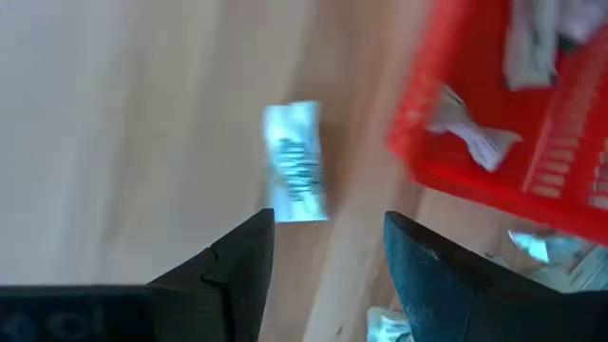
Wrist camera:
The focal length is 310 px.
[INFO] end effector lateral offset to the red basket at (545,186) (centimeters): 12.1 right
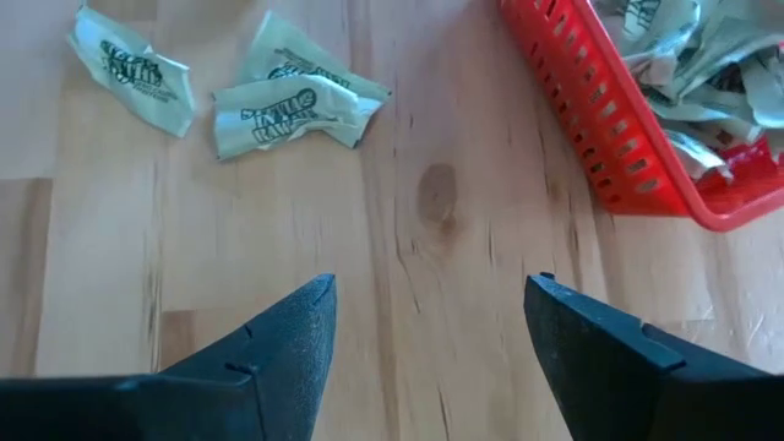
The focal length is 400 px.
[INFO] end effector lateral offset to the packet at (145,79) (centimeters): 11.7 left
